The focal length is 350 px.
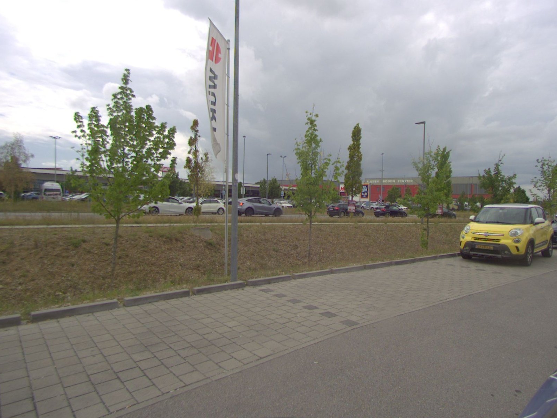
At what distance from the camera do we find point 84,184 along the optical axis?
8.12 m

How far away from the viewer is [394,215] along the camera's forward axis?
101ft

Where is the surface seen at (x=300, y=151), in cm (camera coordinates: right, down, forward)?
(83, -210, 1300)

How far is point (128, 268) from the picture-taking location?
36.0ft

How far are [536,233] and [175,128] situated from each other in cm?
1013

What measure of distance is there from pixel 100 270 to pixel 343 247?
10959 mm

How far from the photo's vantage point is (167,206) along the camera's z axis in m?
25.3

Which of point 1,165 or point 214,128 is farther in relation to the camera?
point 1,165

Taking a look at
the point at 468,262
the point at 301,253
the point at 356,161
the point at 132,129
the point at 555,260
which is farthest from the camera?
the point at 356,161

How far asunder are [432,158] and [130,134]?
14.3 metres

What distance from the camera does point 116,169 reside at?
8.38 meters

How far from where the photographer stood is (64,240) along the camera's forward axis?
1086 cm

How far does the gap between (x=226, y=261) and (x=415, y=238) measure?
1318 centimetres

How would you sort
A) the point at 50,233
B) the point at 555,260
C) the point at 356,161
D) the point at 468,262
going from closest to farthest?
the point at 468,262 → the point at 555,260 → the point at 50,233 → the point at 356,161

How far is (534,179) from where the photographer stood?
2590cm

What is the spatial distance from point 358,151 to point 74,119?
71.1 ft

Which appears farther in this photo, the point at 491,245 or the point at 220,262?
the point at 220,262

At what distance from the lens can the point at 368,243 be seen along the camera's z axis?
60.9 ft

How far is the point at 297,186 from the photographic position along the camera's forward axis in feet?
43.2

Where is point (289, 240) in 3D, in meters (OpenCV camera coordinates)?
(0.51, 1.38, 15.86)

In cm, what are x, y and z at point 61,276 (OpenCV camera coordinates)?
(-611, 183, 987)

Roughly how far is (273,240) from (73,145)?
8901 mm

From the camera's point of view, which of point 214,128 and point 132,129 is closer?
point 132,129
